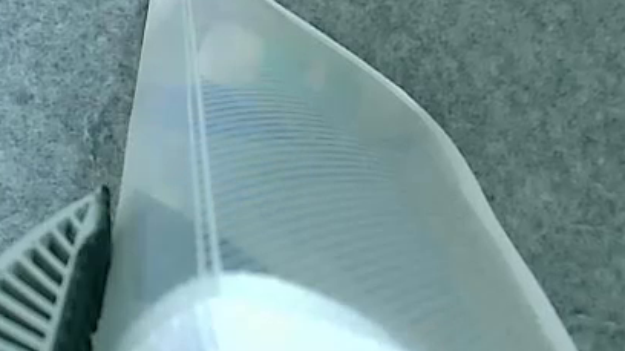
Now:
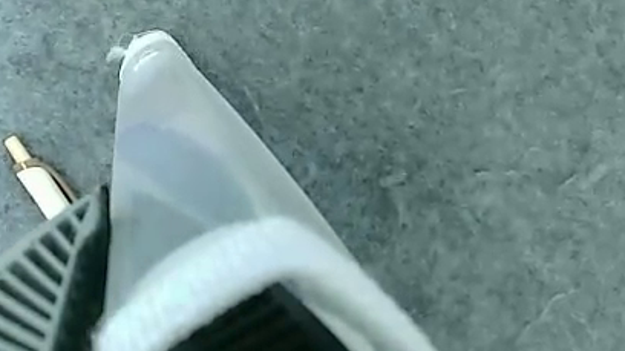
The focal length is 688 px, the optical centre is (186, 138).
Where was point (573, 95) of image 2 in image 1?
out of view
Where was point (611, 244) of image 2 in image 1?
out of view
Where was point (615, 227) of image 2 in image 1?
out of view
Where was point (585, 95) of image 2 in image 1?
out of view
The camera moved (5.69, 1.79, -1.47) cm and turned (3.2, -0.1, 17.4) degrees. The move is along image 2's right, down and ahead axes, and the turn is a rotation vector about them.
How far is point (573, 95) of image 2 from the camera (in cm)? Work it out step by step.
Match in image 1: out of view, so can't triangulate
Estimated depth: about 30.4 cm
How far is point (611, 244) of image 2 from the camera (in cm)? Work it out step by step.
Match in image 1: out of view, so can't triangulate
Estimated depth: about 29.8 cm
